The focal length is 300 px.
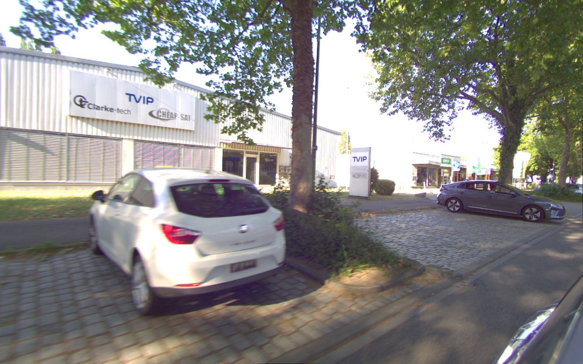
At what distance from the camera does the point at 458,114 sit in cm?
1871

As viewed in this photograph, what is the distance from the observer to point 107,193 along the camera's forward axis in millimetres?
4398

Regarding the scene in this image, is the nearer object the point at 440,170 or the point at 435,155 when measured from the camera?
the point at 435,155

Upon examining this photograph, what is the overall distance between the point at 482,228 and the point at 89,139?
16817 mm

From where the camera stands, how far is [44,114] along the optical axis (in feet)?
44.7

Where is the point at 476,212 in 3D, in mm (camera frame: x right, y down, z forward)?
(8037, 1402, 12817)

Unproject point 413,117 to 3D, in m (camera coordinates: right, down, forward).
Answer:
(7.63, -3.54, 18.22)

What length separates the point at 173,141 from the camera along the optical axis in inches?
686

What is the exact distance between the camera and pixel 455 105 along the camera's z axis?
18315 millimetres

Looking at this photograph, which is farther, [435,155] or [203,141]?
[435,155]

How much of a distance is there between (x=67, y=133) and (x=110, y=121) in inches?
74.4

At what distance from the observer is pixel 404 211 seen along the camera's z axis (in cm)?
1191

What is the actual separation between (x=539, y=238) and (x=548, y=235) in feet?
2.22

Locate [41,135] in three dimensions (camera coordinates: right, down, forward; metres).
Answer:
(-11.09, -1.87, 13.58)

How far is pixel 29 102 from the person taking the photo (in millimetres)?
13272

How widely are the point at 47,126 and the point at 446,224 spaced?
1682cm

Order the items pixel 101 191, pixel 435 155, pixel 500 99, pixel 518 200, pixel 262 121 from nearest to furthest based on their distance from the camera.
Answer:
pixel 101 191
pixel 262 121
pixel 518 200
pixel 500 99
pixel 435 155

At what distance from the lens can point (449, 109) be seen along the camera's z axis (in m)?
19.5

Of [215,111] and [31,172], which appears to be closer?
[215,111]

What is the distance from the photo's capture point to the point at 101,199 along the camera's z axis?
4368 mm

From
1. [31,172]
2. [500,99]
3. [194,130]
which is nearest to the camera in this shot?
[31,172]

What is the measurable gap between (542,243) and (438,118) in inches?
544

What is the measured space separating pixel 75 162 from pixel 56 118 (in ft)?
6.84
